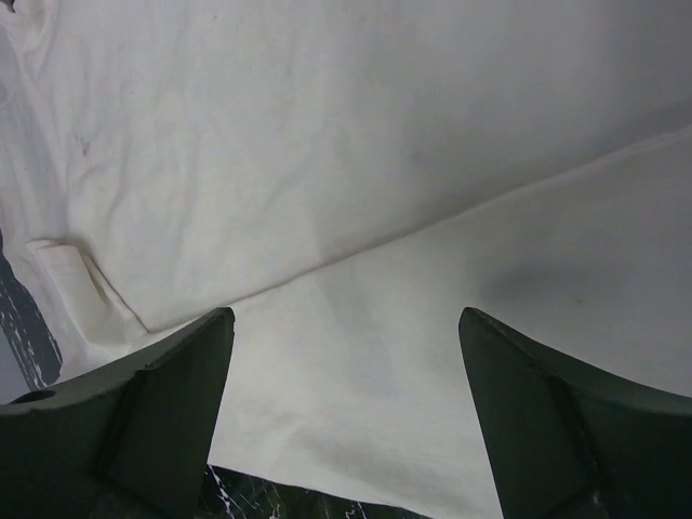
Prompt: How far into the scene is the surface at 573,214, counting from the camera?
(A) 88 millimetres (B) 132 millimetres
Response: (B) 132 millimetres

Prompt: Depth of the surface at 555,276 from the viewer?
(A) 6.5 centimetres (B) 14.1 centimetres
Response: (B) 14.1 centimetres

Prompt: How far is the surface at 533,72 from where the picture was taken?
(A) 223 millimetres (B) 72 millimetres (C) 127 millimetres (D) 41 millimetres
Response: (C) 127 millimetres

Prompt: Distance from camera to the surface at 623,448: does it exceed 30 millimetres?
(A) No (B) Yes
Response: (B) Yes

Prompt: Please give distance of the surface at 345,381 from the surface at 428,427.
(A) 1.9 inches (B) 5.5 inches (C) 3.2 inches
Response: (A) 1.9 inches

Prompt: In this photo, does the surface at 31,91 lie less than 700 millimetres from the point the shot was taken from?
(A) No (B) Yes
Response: (B) Yes

